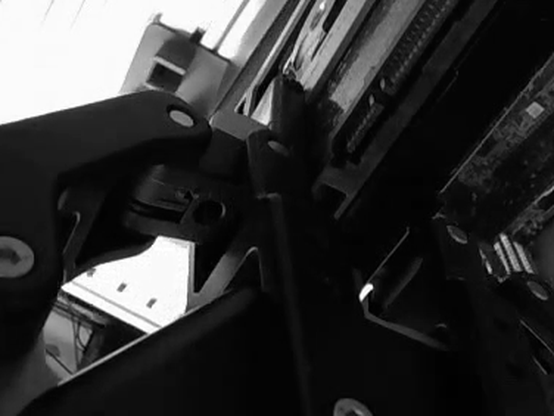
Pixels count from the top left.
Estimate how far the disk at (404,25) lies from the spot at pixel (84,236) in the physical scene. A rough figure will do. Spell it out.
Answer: Seventy-four millimetres.
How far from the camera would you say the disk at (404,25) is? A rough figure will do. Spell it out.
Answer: One hundred sixteen millimetres.
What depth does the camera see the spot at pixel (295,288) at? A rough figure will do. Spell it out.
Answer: Eighty-two millimetres.
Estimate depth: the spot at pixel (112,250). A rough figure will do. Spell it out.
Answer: One hundred six millimetres.
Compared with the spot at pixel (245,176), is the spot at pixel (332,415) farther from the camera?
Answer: No.
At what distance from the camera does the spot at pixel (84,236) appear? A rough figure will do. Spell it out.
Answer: Ninety-nine millimetres.
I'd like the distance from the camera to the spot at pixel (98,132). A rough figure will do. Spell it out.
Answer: Ninety-seven millimetres.
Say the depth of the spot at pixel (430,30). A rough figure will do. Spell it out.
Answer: One hundred thirteen millimetres.
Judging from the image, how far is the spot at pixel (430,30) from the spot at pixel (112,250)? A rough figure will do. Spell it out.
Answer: Seventy-four millimetres.
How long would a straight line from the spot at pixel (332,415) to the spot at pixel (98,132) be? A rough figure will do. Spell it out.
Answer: Fifty-nine millimetres.
